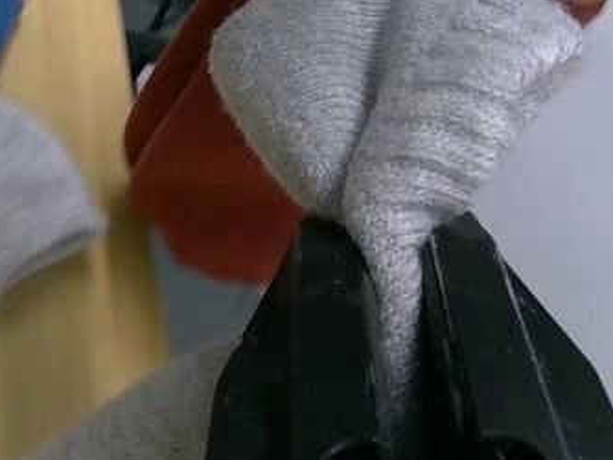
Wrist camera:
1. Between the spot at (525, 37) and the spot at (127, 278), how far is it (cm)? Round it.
20
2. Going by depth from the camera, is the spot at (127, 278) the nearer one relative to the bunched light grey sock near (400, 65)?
No.
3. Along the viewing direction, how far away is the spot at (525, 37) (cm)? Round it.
9
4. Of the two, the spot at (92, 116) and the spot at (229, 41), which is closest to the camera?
spot at (229, 41)
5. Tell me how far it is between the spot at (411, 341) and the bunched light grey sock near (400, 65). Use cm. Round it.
4
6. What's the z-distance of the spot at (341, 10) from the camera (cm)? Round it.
10
